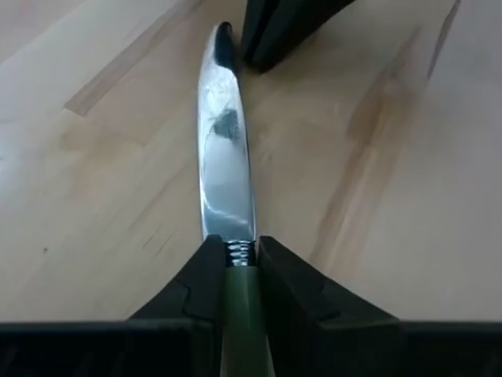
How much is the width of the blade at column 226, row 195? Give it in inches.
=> About 0.6 inches
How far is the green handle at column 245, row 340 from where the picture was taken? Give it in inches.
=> About 3.4 inches
